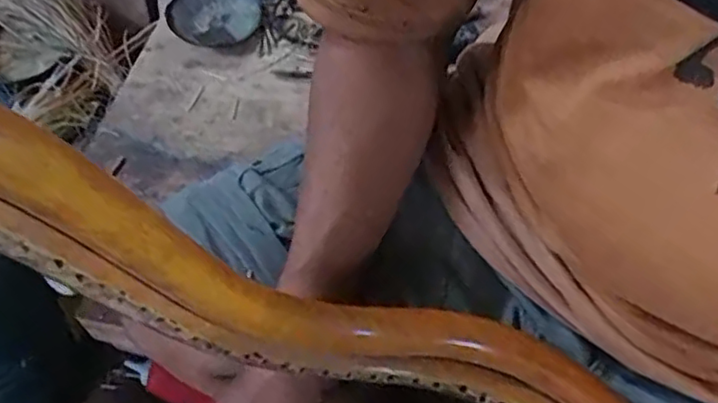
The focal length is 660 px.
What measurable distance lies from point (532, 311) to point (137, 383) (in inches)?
23.09

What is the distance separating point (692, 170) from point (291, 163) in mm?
254

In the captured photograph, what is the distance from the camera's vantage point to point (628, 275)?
1.077ft

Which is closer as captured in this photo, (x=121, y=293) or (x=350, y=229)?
(x=121, y=293)

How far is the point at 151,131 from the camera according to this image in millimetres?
621

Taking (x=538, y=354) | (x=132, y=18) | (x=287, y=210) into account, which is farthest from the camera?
(x=132, y=18)

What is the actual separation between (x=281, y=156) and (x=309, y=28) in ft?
0.861

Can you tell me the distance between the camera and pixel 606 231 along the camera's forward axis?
12.66 inches

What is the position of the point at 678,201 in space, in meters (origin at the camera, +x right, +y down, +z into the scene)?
(0.138, 0.000, 0.294)

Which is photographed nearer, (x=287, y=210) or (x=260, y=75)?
(x=287, y=210)

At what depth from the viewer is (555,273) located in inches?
15.37

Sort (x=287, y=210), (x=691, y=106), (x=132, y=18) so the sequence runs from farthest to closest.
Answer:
1. (x=132, y=18)
2. (x=287, y=210)
3. (x=691, y=106)

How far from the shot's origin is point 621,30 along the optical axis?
11.21 inches

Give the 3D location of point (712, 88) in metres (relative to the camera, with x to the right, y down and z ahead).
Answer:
(0.148, -0.047, 0.283)

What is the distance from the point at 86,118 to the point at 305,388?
0.467 metres

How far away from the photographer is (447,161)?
1.405 feet

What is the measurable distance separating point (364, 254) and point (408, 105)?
0.096 m

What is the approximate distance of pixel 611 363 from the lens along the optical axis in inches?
15.69

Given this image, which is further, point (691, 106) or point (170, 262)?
point (691, 106)

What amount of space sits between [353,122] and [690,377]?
229 millimetres

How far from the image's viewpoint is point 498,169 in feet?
1.351

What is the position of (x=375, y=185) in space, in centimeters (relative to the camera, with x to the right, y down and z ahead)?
(1.0, -1.0, 40.5)

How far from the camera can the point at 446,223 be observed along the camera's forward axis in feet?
1.849
